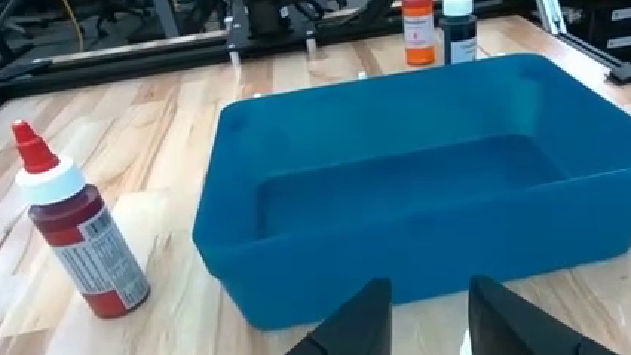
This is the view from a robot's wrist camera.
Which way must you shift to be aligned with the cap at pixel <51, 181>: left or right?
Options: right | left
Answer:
left
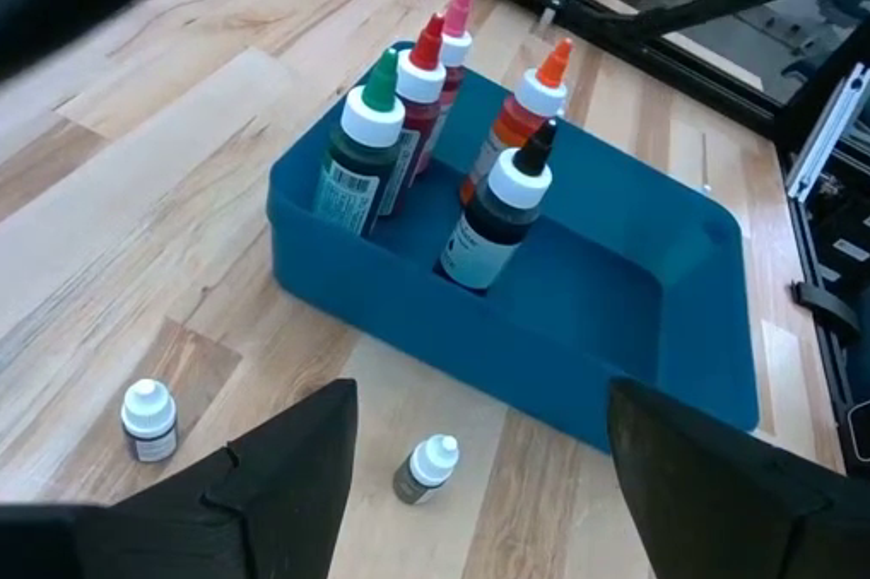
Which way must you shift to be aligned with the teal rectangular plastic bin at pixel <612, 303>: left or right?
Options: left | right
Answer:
right
